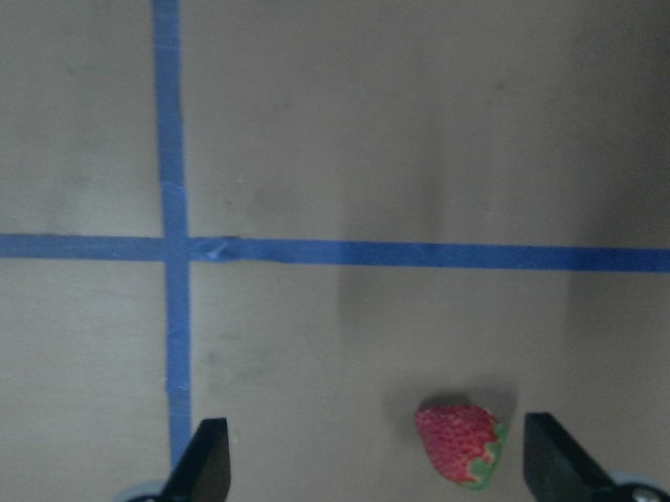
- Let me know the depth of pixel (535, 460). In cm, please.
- 13.8 cm
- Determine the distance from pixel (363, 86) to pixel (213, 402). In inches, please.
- 5.7 in
